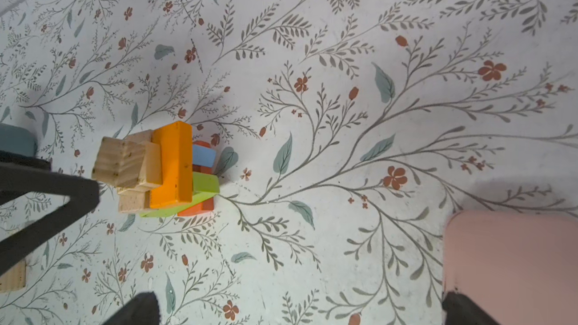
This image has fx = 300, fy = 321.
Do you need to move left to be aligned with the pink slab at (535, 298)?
no

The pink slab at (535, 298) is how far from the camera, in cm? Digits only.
13.9

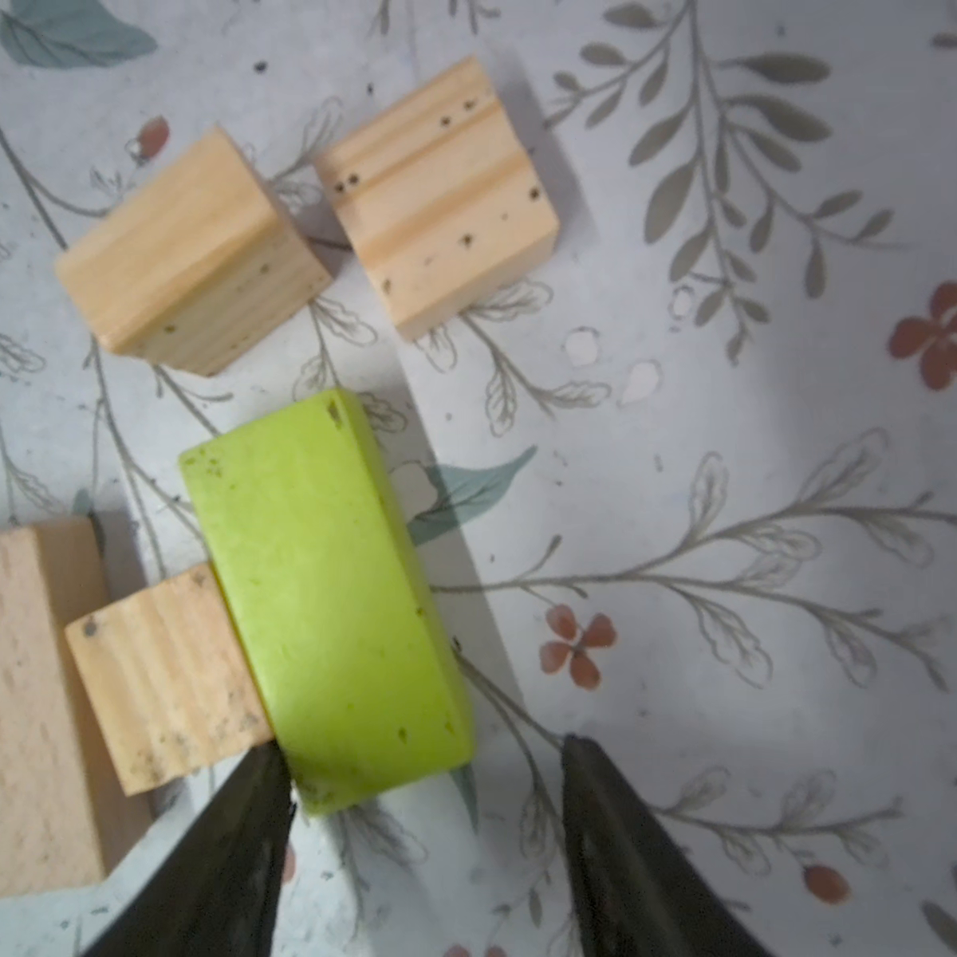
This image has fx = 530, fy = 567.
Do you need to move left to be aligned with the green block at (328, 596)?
yes

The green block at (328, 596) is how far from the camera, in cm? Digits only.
8.6

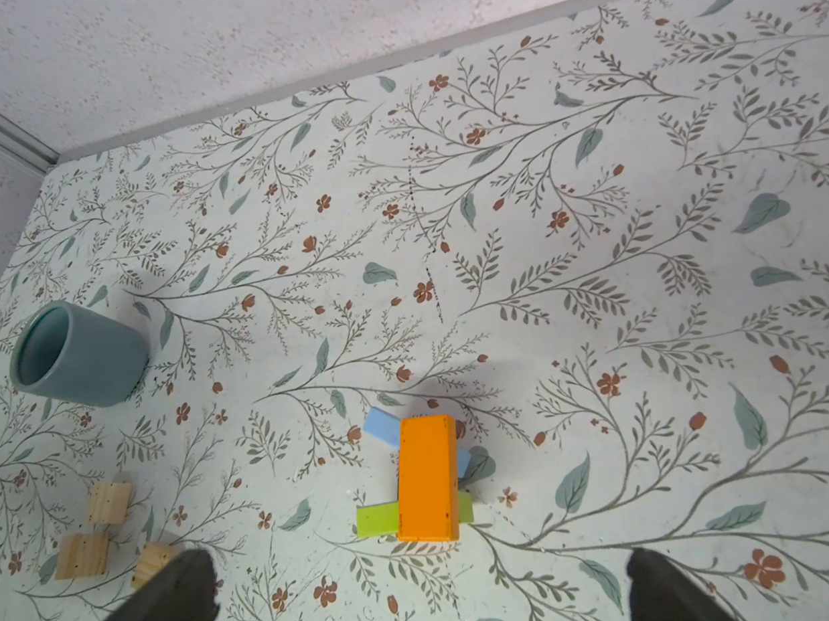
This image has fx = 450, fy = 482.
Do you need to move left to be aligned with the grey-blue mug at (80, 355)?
yes

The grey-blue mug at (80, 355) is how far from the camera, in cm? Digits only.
37.0

